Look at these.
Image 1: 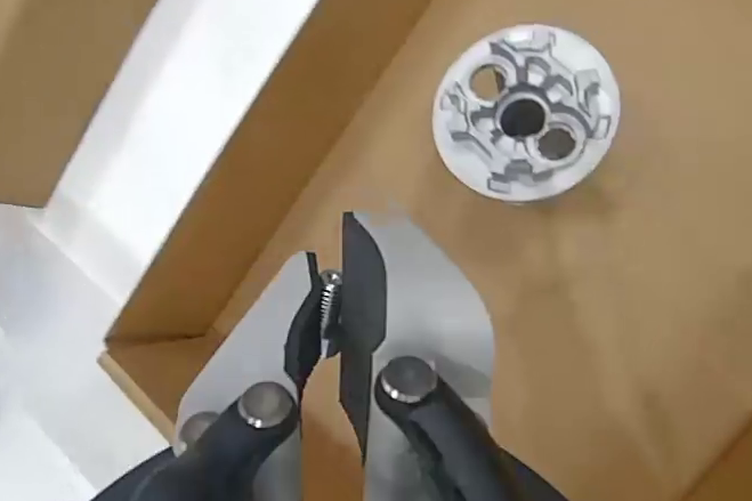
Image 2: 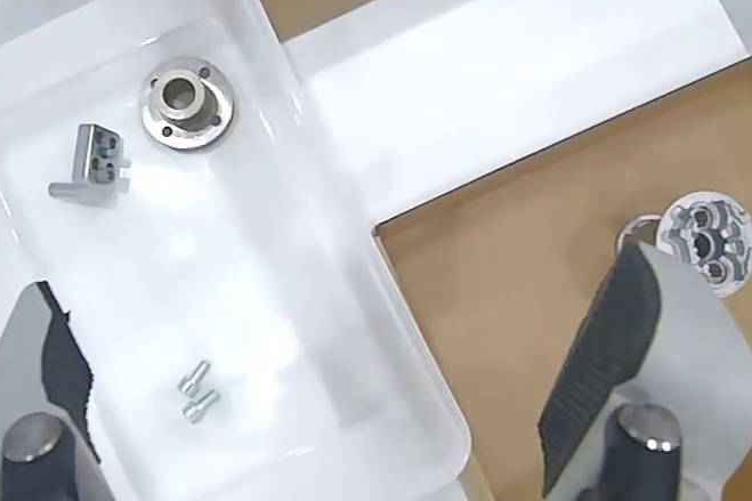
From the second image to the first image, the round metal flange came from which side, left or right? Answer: left
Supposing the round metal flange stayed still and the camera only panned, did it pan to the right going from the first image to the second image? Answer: yes
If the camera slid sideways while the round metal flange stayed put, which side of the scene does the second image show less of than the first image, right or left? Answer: left
